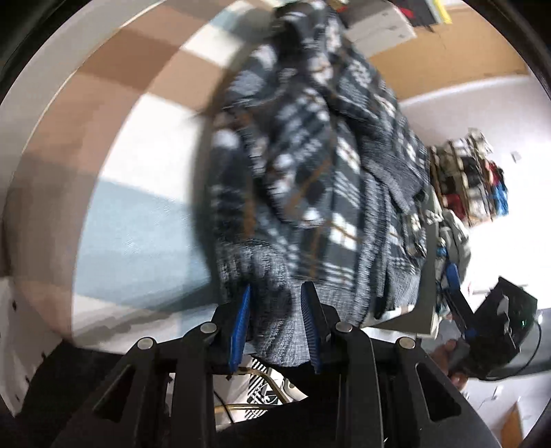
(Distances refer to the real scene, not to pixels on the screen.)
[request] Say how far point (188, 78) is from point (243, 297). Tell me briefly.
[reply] Looks like 184 mm.
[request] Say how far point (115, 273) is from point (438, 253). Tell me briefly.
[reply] Looks like 727 mm.
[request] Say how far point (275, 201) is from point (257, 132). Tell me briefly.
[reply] Looks like 57 mm.
